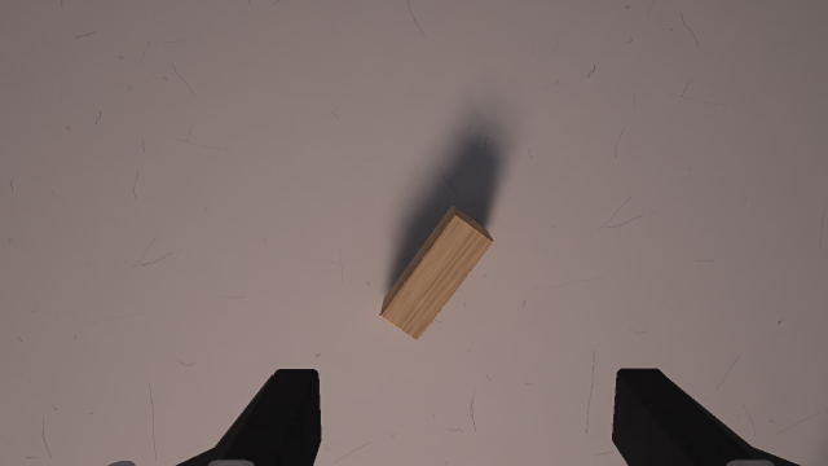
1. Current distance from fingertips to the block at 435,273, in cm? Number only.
16
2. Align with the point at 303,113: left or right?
left
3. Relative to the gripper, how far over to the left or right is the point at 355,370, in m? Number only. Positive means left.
+0.05
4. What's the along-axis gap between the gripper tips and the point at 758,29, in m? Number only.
0.18
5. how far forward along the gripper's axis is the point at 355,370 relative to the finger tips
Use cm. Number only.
19
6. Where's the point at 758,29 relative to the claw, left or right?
right
